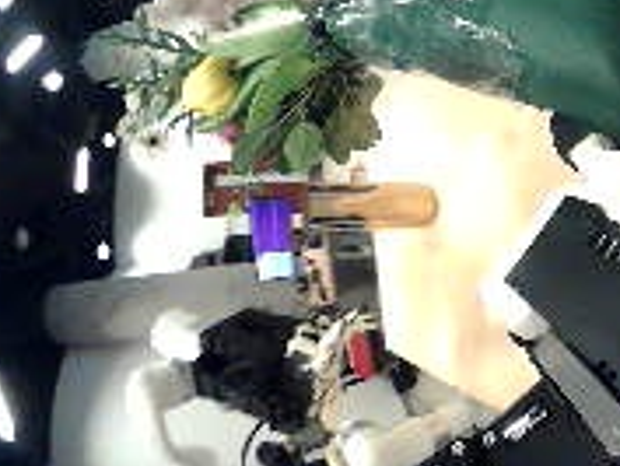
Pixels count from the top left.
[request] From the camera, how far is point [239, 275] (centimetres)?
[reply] 280.3 centimetres.
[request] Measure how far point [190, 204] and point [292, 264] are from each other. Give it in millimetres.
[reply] 2700 millimetres
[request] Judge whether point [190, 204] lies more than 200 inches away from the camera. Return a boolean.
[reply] false
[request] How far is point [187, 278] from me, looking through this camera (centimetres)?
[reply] About 270.4 centimetres.
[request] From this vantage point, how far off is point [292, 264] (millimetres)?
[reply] It's roughly 2461 millimetres from the lens.
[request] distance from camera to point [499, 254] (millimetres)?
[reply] The depth is 364 millimetres.
